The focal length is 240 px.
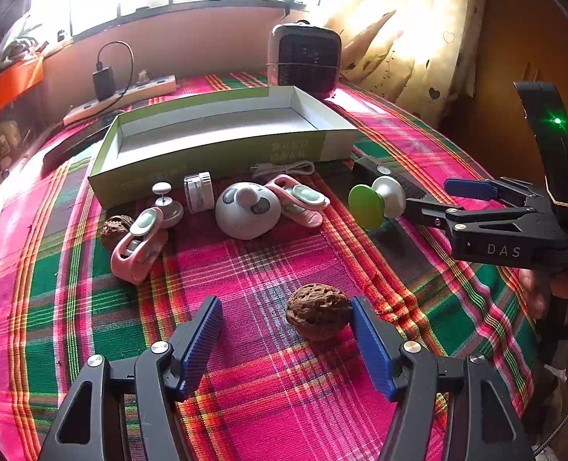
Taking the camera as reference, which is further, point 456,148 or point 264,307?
point 456,148

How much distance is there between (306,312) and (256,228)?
0.215 feet

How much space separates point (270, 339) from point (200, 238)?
0.263ft

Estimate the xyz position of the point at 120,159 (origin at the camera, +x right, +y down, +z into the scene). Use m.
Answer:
(-0.177, -0.079, 0.208)

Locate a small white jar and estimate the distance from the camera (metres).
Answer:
(198, 190), 0.150 metres

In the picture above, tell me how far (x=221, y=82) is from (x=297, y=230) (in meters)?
0.430

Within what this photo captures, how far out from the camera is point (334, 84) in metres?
0.337

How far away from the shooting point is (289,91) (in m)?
0.292

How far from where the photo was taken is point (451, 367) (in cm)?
6.0

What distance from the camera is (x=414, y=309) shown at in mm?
129

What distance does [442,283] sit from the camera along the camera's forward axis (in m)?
0.143

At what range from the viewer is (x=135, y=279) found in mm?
117

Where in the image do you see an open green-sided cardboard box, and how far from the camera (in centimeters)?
[138, 186], 16.1 centimeters

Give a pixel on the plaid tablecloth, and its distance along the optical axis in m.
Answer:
(270, 409), 0.089 m

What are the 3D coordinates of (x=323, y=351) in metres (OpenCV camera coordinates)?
(0.021, 0.062, 0.111)

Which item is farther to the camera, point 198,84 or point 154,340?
point 198,84

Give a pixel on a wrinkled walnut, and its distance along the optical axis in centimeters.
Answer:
[318, 311], 10.1 centimeters

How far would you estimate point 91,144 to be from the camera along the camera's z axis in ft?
0.783

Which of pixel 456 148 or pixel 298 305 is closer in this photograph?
pixel 298 305

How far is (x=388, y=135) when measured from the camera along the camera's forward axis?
0.297 metres

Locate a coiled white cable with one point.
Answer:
(285, 168)

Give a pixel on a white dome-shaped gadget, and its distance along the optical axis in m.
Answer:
(246,210), 0.149 m

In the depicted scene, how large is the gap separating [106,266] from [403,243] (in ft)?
0.705
